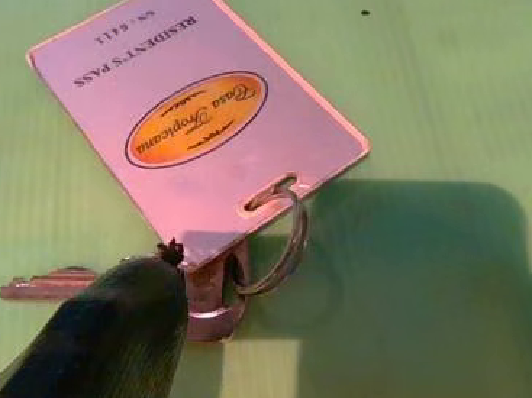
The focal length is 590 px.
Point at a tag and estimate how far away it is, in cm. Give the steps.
Pixel: (199, 119)
Edges: (109, 168), (271, 47)
Size in pixels = √((271 - 109)² + (168 - 47)²) = 202 px
Actual size ≈ 5.0 cm
Distance = focal length × actual size / size in pixels = 590 × 5.0 / 202 = 14.6 cm
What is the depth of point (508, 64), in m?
0.143
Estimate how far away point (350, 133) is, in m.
0.136
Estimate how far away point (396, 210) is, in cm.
12.8
